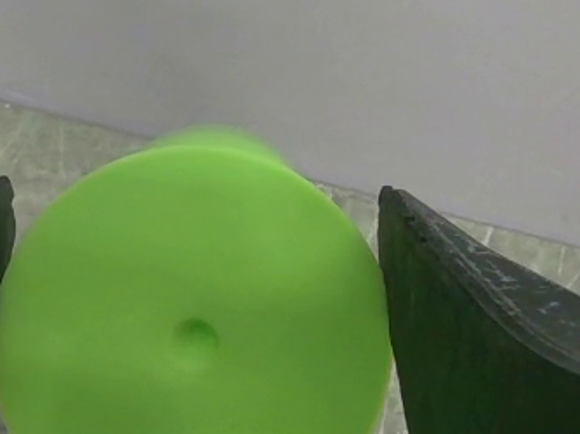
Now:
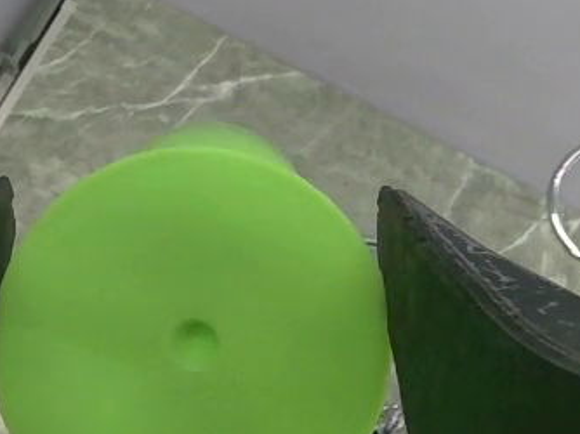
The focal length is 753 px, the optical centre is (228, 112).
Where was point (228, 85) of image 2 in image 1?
out of view
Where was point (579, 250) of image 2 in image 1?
hidden
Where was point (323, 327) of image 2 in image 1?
moved
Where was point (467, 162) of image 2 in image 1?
hidden
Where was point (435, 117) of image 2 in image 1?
[122, 113]
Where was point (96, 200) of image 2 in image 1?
moved
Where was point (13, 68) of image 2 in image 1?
out of view
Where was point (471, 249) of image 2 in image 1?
on the gripper
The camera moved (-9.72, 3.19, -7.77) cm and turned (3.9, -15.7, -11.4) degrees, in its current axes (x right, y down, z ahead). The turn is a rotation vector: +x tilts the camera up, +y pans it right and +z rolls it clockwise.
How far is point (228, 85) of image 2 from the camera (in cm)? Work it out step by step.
Match in image 1: out of view, so can't triangulate
Estimated depth: about 59.3 cm
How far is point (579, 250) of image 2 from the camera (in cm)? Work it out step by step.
Match in image 1: hidden, so can't triangulate
Estimated depth: about 59.6 cm
